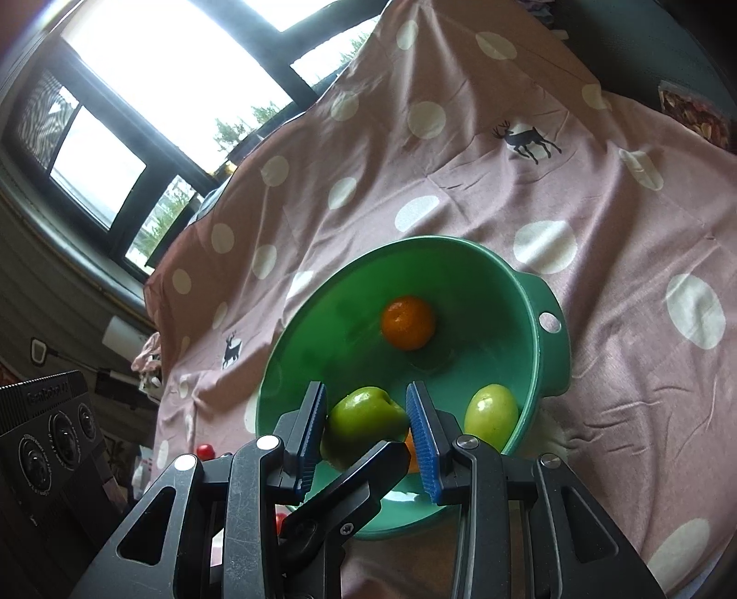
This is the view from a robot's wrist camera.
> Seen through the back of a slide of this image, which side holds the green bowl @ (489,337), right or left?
left
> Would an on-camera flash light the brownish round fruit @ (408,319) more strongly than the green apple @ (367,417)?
no
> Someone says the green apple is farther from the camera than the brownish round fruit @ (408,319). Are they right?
no
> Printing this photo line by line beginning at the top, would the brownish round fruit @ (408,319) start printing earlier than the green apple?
yes
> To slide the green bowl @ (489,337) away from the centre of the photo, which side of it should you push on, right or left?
left
